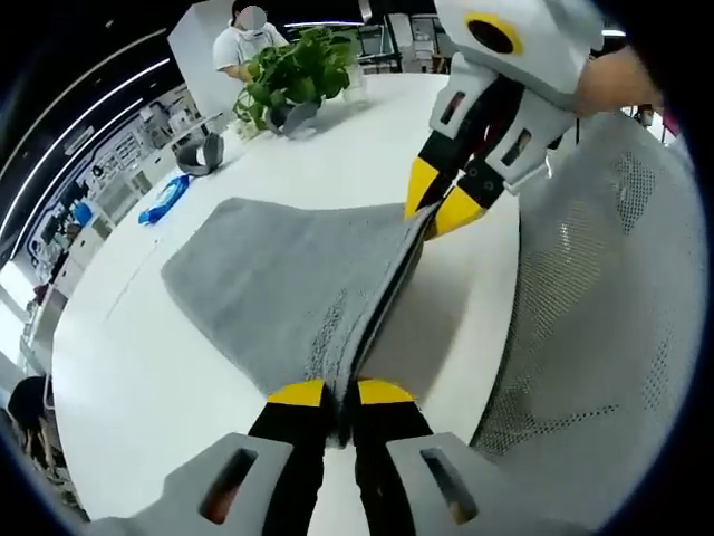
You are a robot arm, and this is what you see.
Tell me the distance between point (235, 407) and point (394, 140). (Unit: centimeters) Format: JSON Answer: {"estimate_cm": 48.1}
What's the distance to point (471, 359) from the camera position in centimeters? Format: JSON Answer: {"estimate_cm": 15.9}
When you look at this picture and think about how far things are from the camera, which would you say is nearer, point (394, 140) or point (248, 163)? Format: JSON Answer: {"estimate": "point (394, 140)"}
